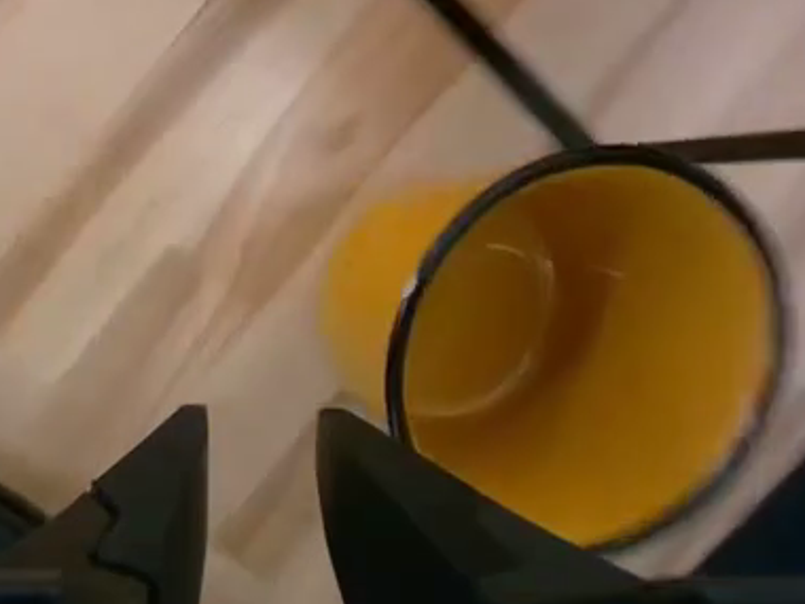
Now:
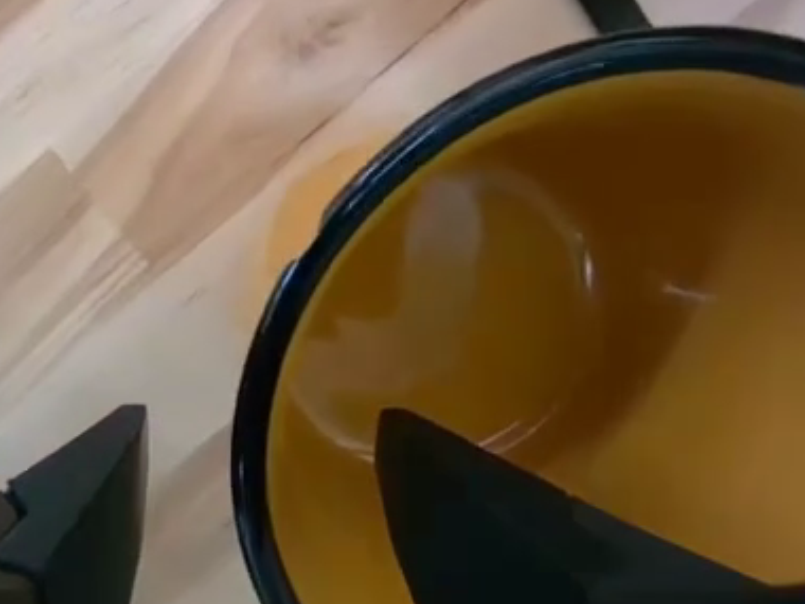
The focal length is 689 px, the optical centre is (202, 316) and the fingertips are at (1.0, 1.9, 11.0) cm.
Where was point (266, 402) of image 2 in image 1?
[400, 385]
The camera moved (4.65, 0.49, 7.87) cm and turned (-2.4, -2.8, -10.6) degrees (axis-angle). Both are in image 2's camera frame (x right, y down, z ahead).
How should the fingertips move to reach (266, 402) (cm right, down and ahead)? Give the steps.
In image 1: (400, 385)
Lens distortion: small
Without the rotation = (400, 385) rotated by (2.4, 2.8, 10.6) degrees = (422, 396)
Disparity in x = 422 - 266 = 156 px
Pixels from centre = 422 - 202 = 220 px
Depth = (focal length * move right - pixels from centre * move ahead) / disparity = (689 * 4.65 - 220 * 7.87) / 156 = (3203.85 - 1731.4) / 156 = 1472.45 / 156 = 9.4 cm
Right of the camera = (x - centre x) * depth / focal length = (266 - 202) * 9.4 / 689 = 0.9 cm
Down from the camera = (y - centre y) * depth / focal length = (402 - 316) * 9.4 / 689 = 1.2 cm
From the fingertips = (right, down, depth) - fingertips = (0.9, 1.2, 9.4) - (1.0, 1.9, 11.0) = (-0.1, -0.7, -1.6) cm
Would the fingertips close on that exact spot? maybe
